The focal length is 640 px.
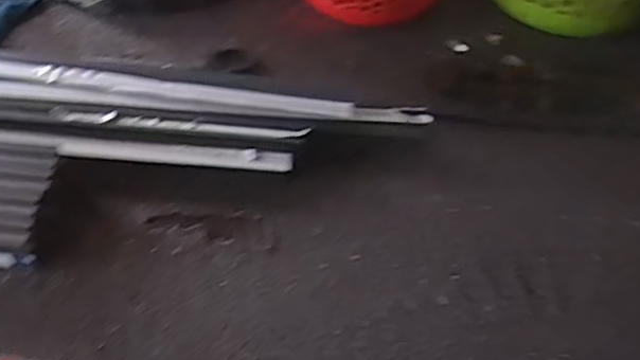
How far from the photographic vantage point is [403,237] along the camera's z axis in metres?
0.55

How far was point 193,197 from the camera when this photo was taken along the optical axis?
53.7cm

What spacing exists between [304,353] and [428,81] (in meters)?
0.30

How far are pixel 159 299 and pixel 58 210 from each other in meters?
0.11

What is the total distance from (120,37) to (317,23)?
204mm

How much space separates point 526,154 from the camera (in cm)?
60.9

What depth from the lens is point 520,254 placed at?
1.846ft

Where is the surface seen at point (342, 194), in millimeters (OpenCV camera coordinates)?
(17, 11, 549)

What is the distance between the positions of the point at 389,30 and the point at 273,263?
28.9 centimetres

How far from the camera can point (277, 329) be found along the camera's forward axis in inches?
19.74

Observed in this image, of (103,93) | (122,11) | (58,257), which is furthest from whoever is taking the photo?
(122,11)

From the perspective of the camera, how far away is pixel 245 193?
1.765 ft

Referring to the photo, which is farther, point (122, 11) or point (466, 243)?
point (122, 11)

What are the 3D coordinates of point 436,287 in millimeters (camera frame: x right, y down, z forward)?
(87, 82, 535)

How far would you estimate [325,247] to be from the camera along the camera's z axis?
0.53 metres

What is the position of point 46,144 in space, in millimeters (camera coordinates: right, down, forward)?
(-229, -28, 507)

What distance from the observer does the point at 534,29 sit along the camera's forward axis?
69.9cm

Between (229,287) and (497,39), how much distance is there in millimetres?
382

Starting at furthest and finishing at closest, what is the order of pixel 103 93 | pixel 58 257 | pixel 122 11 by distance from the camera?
1. pixel 122 11
2. pixel 103 93
3. pixel 58 257

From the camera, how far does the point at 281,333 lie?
0.50m

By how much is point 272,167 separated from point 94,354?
0.654 ft

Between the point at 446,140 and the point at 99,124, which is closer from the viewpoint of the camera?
the point at 99,124

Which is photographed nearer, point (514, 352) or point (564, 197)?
point (514, 352)
